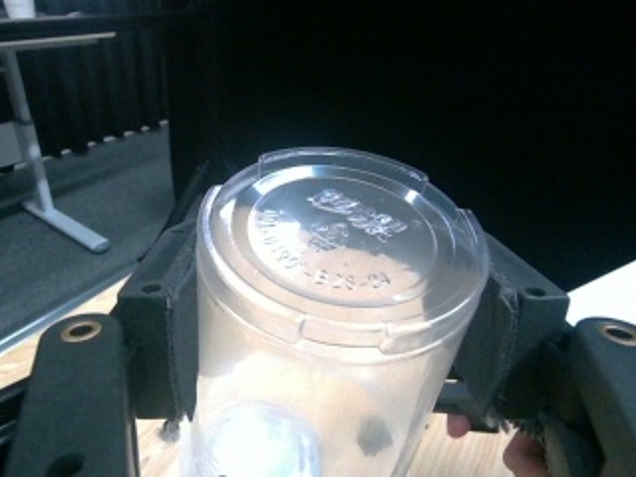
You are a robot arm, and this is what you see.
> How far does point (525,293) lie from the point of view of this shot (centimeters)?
Looks like 7.8 centimeters.
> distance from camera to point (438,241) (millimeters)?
The depth is 86 millimeters.
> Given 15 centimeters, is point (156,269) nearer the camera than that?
yes
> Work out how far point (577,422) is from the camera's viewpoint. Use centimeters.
Looks like 6.9 centimeters.
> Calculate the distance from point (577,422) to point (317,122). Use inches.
Somewhere around 43.5 inches.
